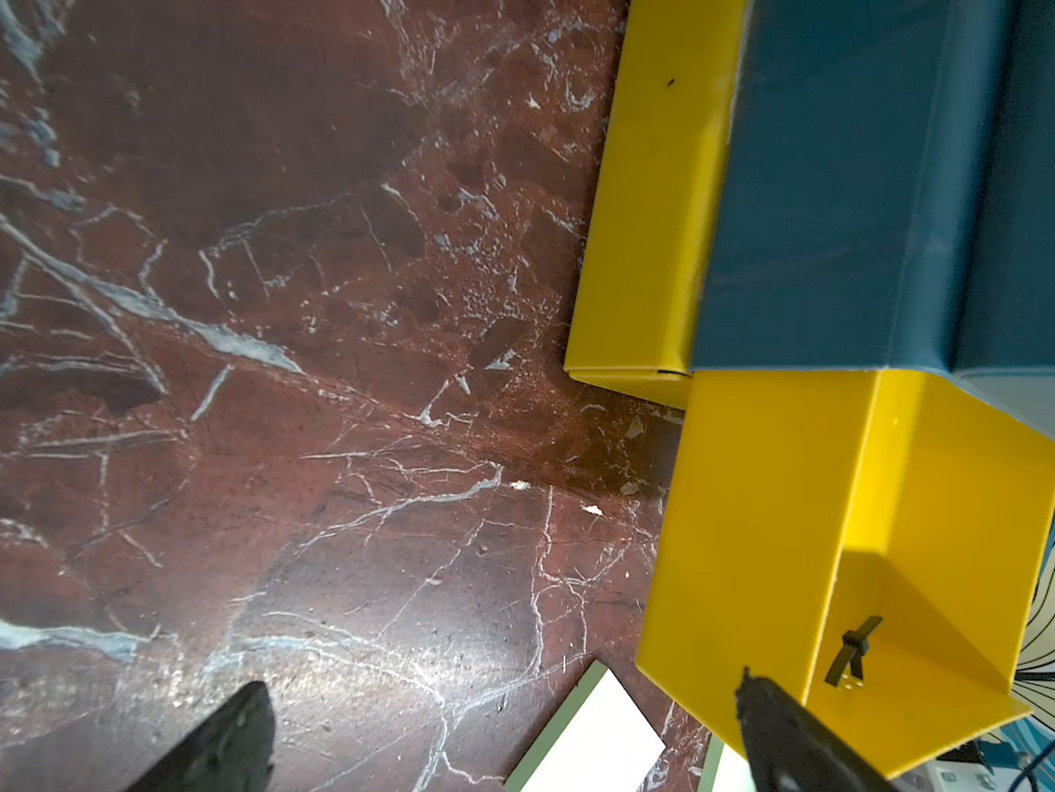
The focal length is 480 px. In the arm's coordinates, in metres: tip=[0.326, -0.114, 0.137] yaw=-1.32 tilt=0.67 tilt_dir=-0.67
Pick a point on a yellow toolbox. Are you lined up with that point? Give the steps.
Yellow toolbox: pixel (801, 477)
Spot straight below the gripper: (349, 537)
Offset right in the image: about 0.092 m
Offset up in the image: about 0.033 m
Image right, in the arm's axes = (cos(yaw), sin(yaw)) = (cos(-1.32), sin(-1.32)) = (0.248, -0.969)
Image up, in the arm's axes = (-sin(yaw), cos(yaw)) = (0.969, 0.248)
Move = offset right * image right + offset up * image up = 0.092 * (0.248, -0.969) + 0.033 * (0.969, 0.248) = (0.055, -0.081) m
Goal = tip + move = (0.326, -0.114) + (0.055, -0.081) = (0.381, -0.195) m
Length of the move = sqrt(0.055^2 + (-0.081)^2) = 0.098 m
Lined up (within 0.02 m)? 0.098 >= 0.02, so no
